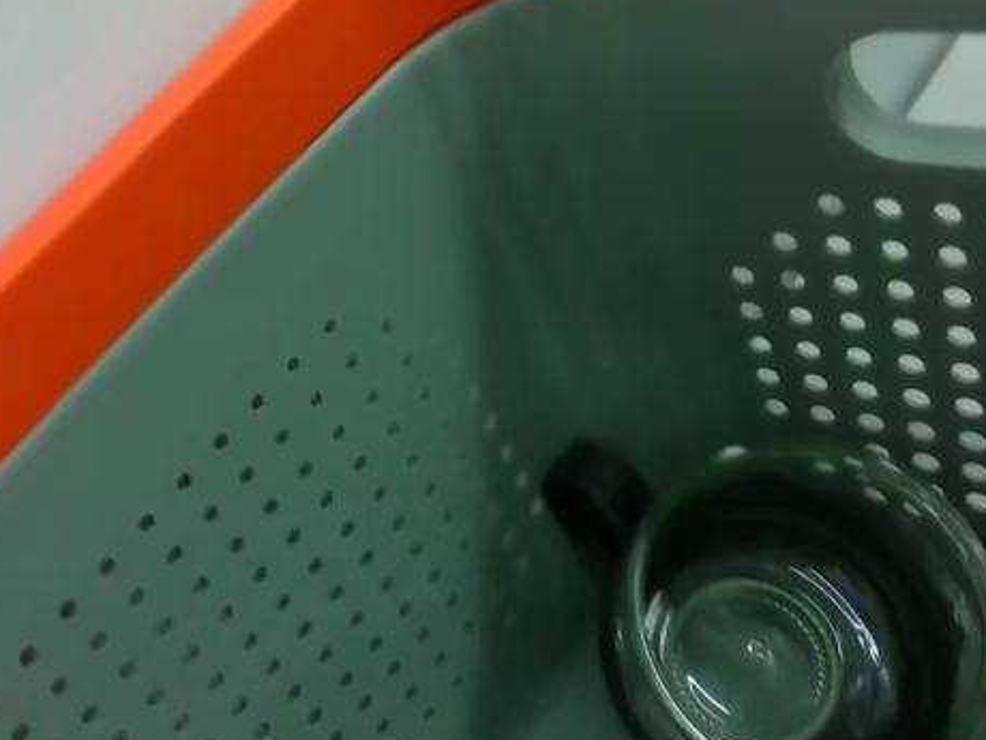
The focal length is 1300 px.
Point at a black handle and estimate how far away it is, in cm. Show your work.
Pixel: (596, 496)
Opposite edges: (547, 472), (640, 522)
Span in pixels = √((640 - 547)² + (522 - 472)²) = 106 px
True span ≈ 2.2 cm
Distance from the camera = focal length · true span / span in pixels = 1300 · 2.2 / 106 = 27.0 cm
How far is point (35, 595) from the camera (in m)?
0.218
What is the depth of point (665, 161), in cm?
24.6
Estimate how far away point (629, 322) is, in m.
0.280
